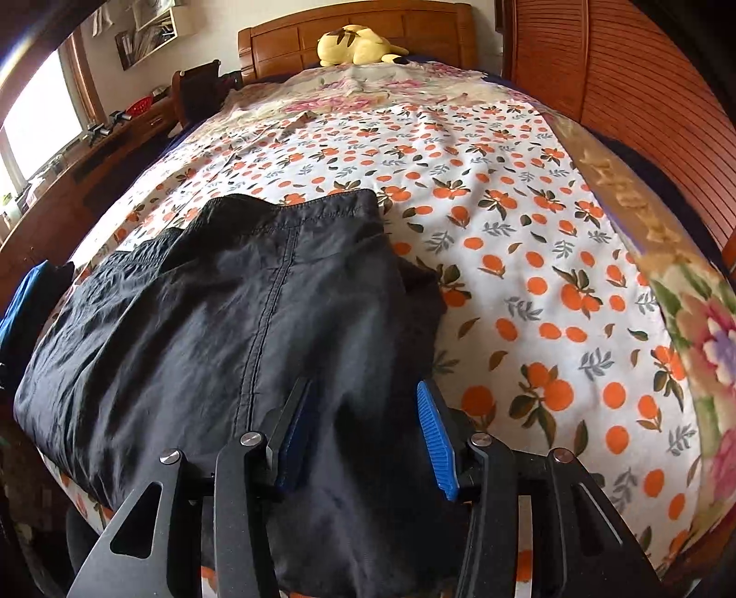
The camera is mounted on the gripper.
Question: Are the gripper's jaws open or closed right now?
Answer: Open

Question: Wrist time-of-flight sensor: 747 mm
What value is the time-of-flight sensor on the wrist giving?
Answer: The wrist time-of-flight sensor reads 747 mm.

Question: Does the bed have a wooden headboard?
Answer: Yes, the bed has a wooden headboard.

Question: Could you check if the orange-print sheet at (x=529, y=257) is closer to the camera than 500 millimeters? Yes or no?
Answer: yes

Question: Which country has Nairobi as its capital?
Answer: Kenya

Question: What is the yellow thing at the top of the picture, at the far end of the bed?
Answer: A plush toy

